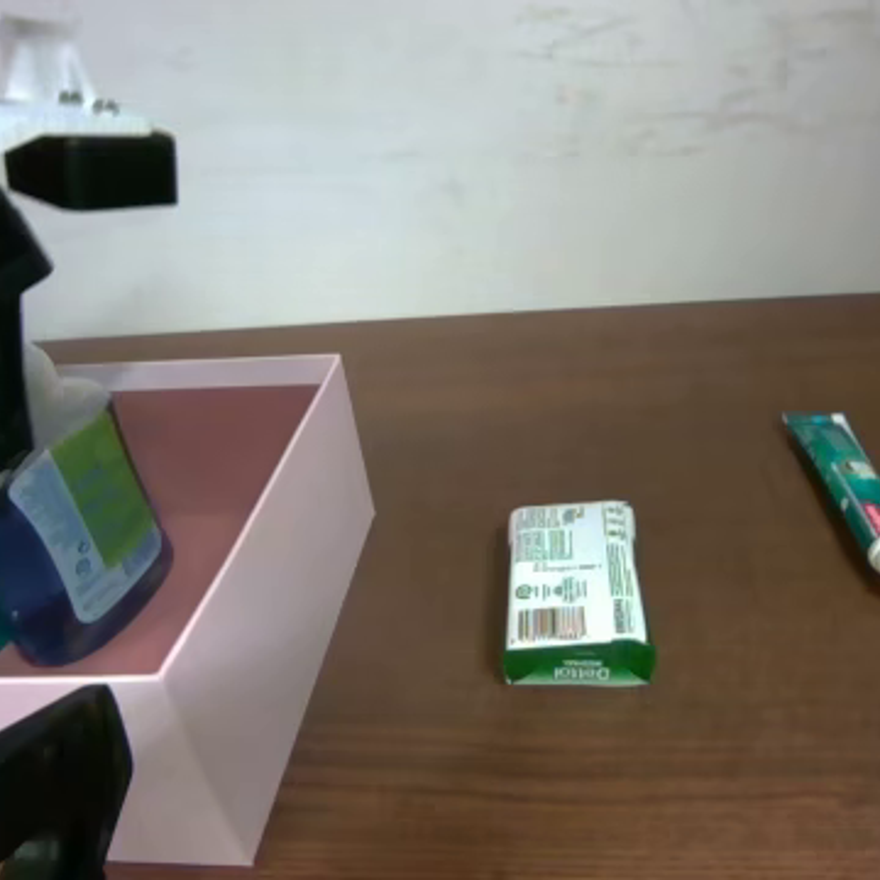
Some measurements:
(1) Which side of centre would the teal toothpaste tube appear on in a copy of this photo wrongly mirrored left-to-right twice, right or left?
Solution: right
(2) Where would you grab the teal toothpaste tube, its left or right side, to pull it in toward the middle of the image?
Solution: left
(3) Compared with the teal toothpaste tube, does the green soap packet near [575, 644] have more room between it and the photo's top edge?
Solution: yes
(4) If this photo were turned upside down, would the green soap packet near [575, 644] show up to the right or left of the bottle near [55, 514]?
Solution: left
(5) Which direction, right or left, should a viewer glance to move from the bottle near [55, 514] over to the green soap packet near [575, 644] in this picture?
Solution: right
